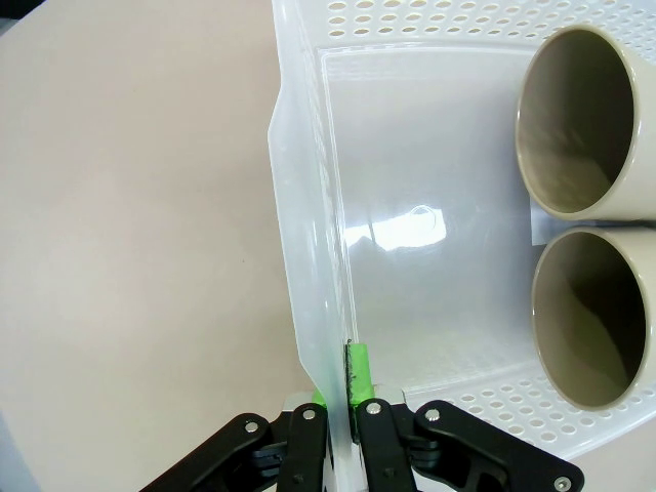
[request] Tell me the distance between the camera and point x=237, y=35. [centimeters]
[reply] I'd say 20.0 centimetres.
[request] Which one is farther, camera-wise: point x=172, y=262 or point x=366, y=83?
[reply] Point x=172, y=262.
[request] Say the depth of point x=506, y=133. [centimeters]
[reply] 18.4 centimetres or so.
[request] In this image, is point x=73, y=323 over 10 centimetres away from the camera?
[reply] yes
[request] What's the 3D distance point x=237, y=35 to point x=544, y=366? [centimeters]
[reply] Just about 26.2 centimetres.
[request] Range to point x=350, y=161? [centimeters]
[reply] Looks like 19.0 centimetres.
